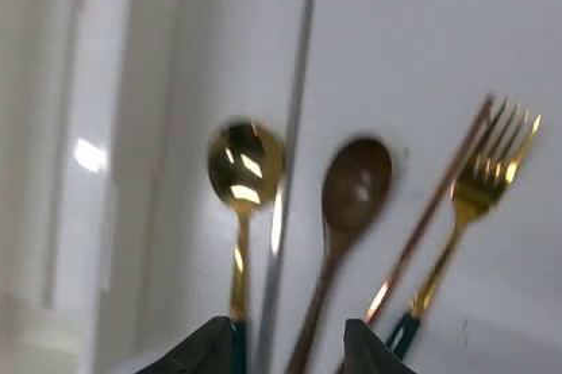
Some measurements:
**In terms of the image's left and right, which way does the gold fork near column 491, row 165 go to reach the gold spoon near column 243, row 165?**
Left

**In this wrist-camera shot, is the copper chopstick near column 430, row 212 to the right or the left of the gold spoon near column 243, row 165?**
Right

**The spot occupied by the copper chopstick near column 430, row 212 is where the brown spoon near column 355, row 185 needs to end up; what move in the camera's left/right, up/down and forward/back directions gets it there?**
3.9 centimeters to the right, 1.2 centimeters down and 0.9 centimeters forward

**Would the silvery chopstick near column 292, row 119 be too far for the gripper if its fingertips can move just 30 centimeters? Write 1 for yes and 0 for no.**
0

